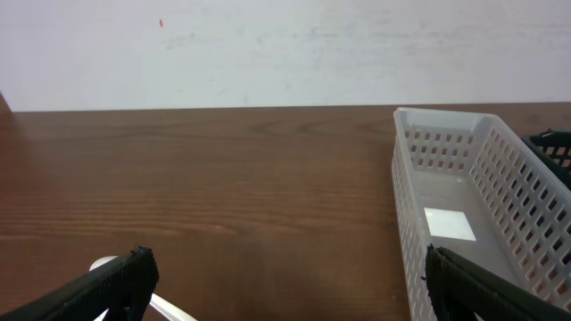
Operator: how far forward must the claw go to be level with the black basket seen at (550,144)
I need it in centimetres.
Robot: 23.8
Operator: How deep is the white basket seen at (468,170) relative to the fingertips, in the gripper's pointing direction? I need it in centimetres.
Robot: 27.0
Operator: From the wrist camera, does the black basket seen at (550,144) show up left or right of the gripper?
Robot: right
Operator: how far forward along the gripper's pointing direction is the white spoon relative to the finger tips
I need it in centimetres.
Robot: 9.9
Operator: Please report the left/right offset of the white spoon from the gripper. I need it in centimetres. Use signs: + is right.
Robot: -11.1
Operator: teleop check: sideways distance from claw to the white basket seen at (468,170)? I need it in centimetres. Use signs: + is right.
Robot: 24.2
